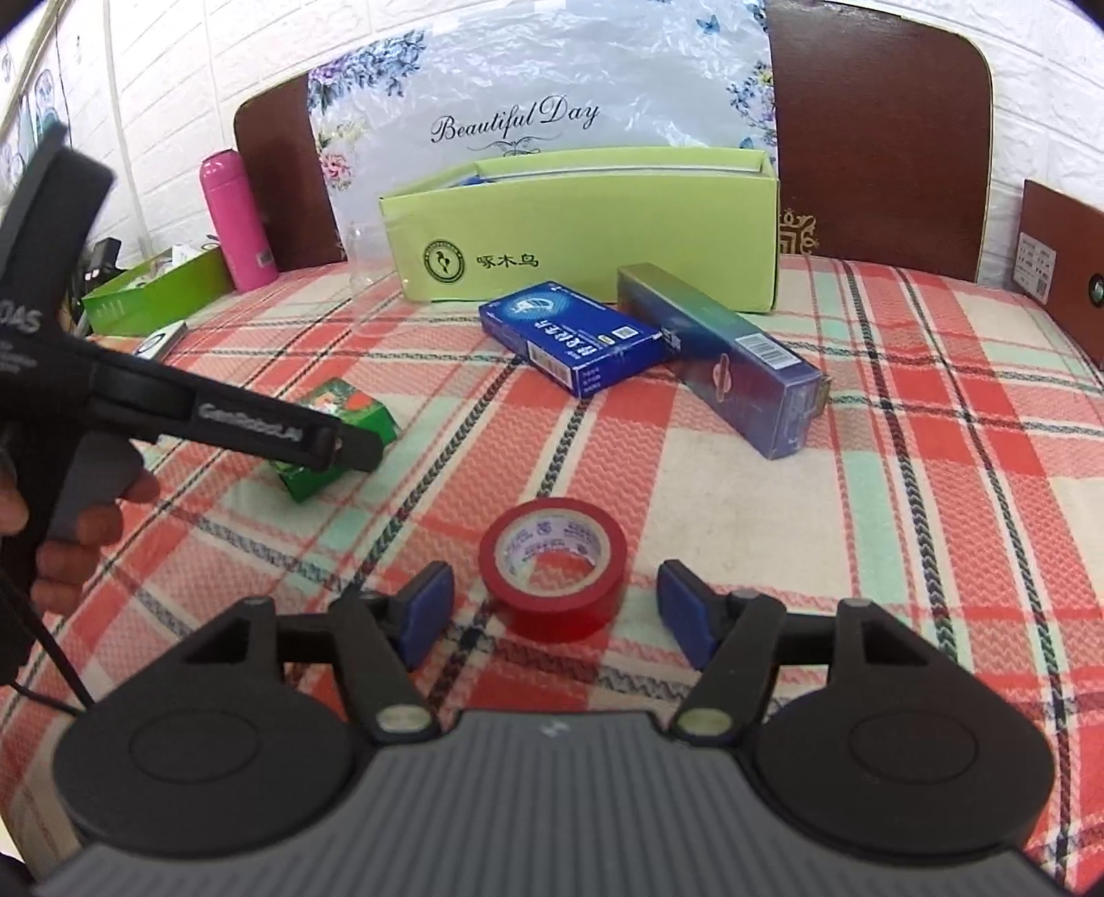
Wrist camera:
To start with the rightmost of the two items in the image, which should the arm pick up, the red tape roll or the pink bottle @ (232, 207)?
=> the red tape roll
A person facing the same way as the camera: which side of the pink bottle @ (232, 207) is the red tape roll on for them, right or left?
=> right
